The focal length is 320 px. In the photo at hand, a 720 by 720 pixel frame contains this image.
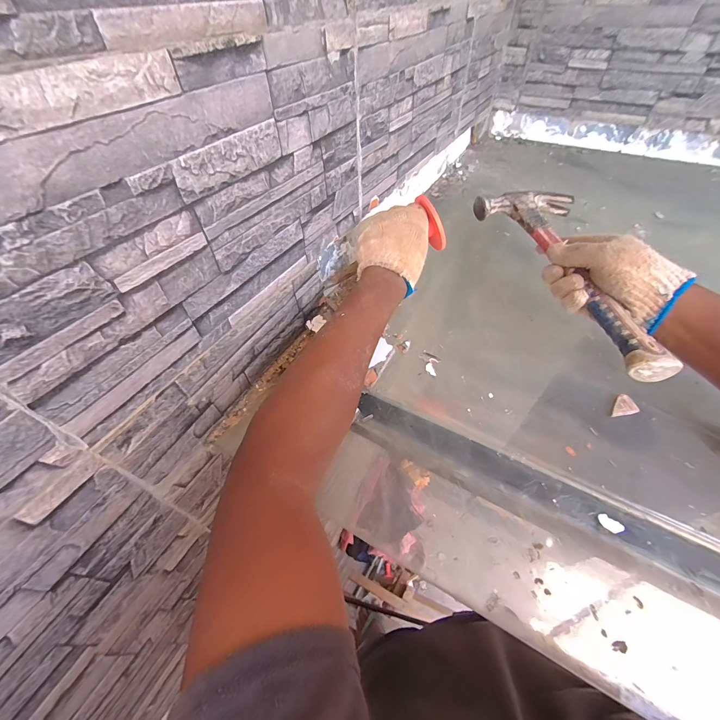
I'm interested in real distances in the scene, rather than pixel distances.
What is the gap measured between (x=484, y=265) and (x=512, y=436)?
307 mm

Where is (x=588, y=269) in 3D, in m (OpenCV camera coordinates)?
(0.249, -0.098, 0.350)

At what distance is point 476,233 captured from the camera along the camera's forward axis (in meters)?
0.577

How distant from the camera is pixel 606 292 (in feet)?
1.108

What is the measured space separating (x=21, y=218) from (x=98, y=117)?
6.8 cm

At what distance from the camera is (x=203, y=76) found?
213 mm

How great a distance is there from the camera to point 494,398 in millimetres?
374

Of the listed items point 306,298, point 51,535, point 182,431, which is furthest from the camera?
point 306,298

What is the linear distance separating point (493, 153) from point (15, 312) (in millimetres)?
896

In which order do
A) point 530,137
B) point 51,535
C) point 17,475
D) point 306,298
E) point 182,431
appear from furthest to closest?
1. point 530,137
2. point 306,298
3. point 182,431
4. point 51,535
5. point 17,475

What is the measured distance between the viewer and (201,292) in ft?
0.902

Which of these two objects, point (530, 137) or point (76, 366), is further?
point (530, 137)

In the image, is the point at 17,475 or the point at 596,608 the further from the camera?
the point at 596,608

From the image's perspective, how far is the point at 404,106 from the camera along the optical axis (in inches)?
17.51

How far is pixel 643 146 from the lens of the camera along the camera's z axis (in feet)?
2.308

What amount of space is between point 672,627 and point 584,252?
337 millimetres

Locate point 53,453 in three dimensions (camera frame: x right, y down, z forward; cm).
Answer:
(-20.8, 6.4, 21.9)

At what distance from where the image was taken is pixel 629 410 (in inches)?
13.68

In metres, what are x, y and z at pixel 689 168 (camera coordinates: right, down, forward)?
(0.698, -0.406, 0.682)

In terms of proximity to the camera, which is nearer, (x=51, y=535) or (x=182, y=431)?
(x=51, y=535)

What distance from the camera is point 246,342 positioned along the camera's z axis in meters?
0.348

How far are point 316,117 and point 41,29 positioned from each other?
21.4cm

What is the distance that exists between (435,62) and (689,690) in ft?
2.370
